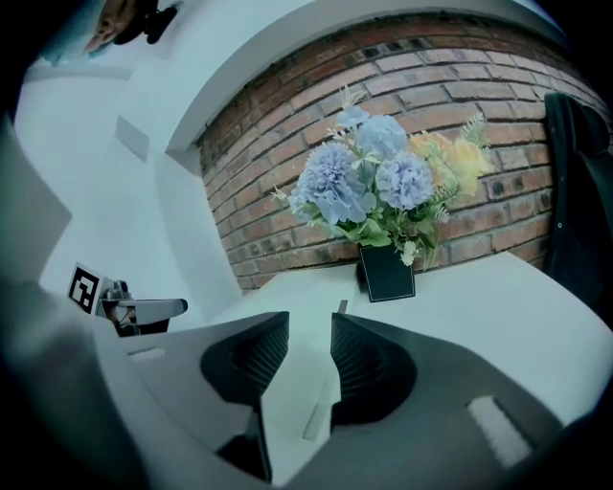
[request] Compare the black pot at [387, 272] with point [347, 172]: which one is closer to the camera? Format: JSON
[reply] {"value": "point [347, 172]"}
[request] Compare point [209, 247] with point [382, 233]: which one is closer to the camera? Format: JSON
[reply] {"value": "point [382, 233]"}
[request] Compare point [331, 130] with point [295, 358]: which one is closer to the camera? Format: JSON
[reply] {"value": "point [295, 358]"}
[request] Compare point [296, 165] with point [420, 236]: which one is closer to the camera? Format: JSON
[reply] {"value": "point [420, 236]"}
